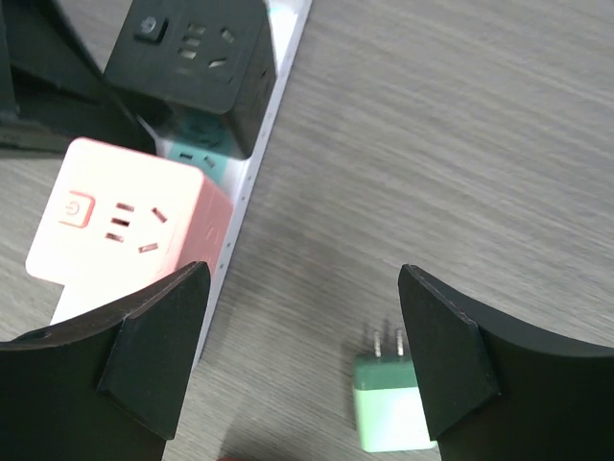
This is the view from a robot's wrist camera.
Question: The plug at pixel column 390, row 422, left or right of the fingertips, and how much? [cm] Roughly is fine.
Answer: right 4 centimeters

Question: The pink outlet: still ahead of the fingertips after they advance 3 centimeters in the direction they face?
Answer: no

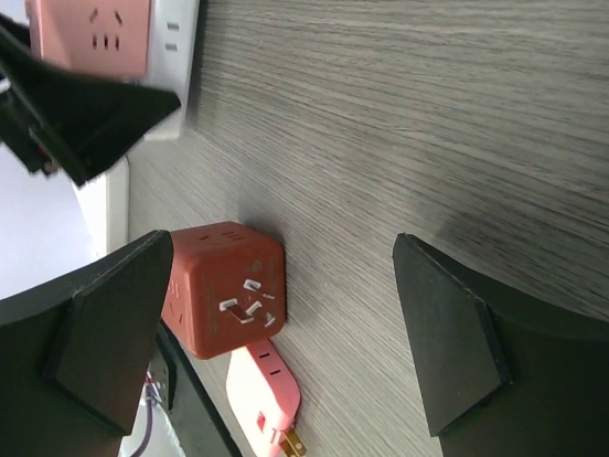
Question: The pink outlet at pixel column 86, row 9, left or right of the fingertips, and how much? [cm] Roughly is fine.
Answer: left 11 centimeters

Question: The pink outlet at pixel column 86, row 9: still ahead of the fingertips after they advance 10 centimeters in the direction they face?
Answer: yes

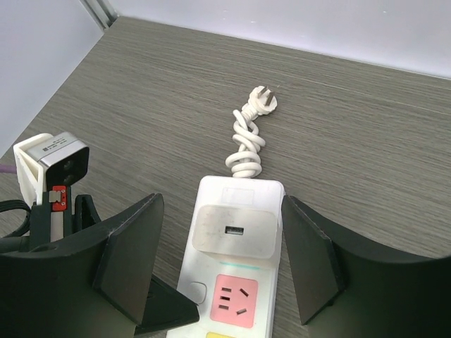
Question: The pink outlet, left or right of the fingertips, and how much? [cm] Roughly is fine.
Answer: right 1 centimeter

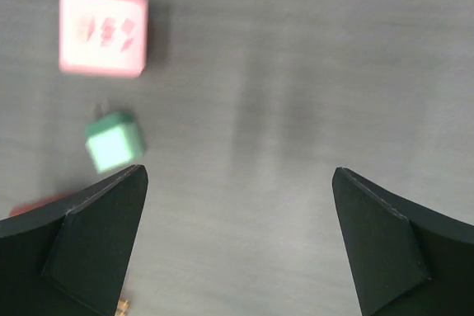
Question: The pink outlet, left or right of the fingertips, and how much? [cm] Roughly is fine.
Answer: left 10 centimeters

